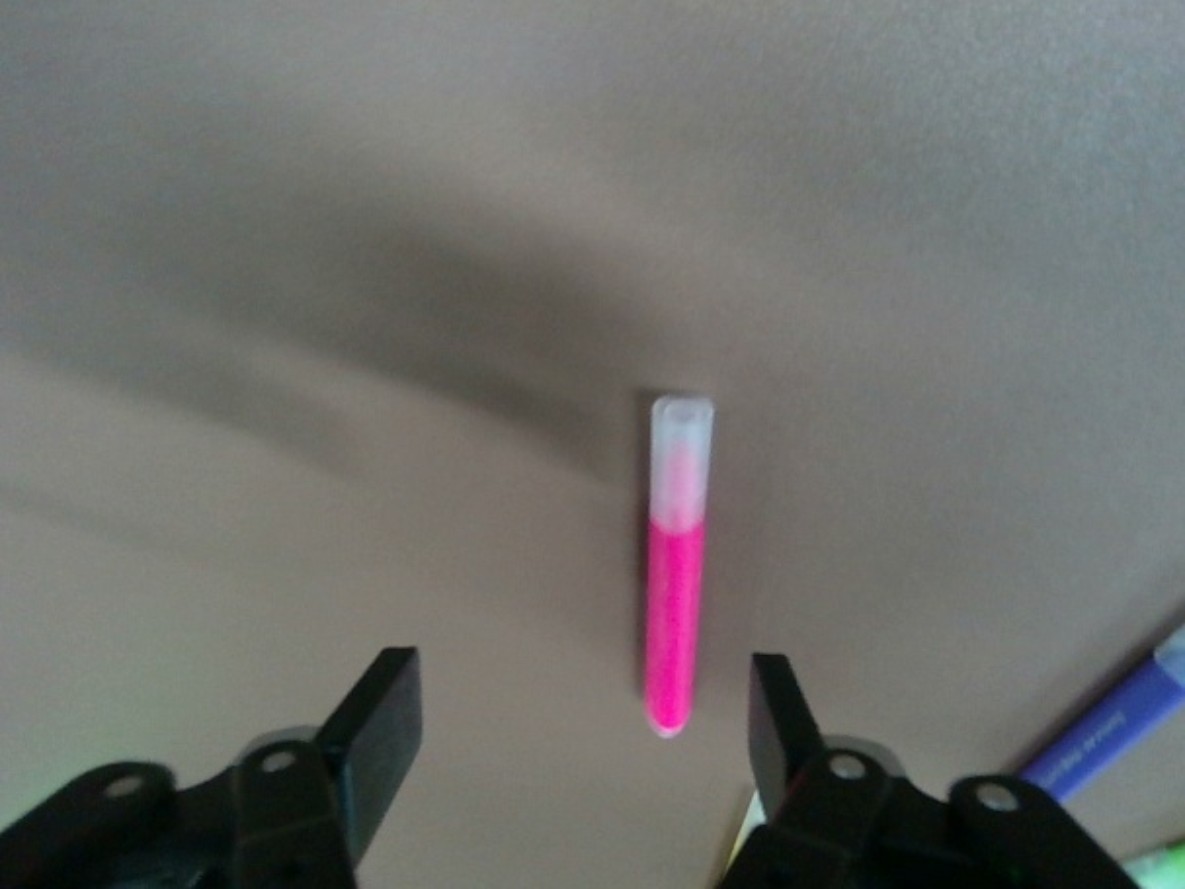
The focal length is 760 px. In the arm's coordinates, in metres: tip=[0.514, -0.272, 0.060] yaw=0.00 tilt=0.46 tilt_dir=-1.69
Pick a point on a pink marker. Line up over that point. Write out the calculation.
Pink marker: at (676, 573)
Where the gripper would land: (606, 523)
Gap right in the image ~ 0.020 m
Gap up in the image ~ -0.014 m
Image right, in the arm's axes = (cos(yaw), sin(yaw)) = (cos(0.00), sin(0.00)) = (1.000, 0.000)
Image up, in the arm's axes = (-sin(yaw), cos(yaw)) = (0.000, 1.000)
Move = gap right * image right + gap up * image up = 0.020 * (1.000, 0.000) + (-0.014) * (0.000, 1.000) = (0.020, -0.014) m
New position = tip + move = (0.514, -0.272) + (0.020, -0.014) = (0.534, -0.286) m
Distance to move = sqrt(0.020**2 + (-0.014)**2) = 0.024 m
Lined up already (within 0.02 m)? 0.024 >= 0.02, so no
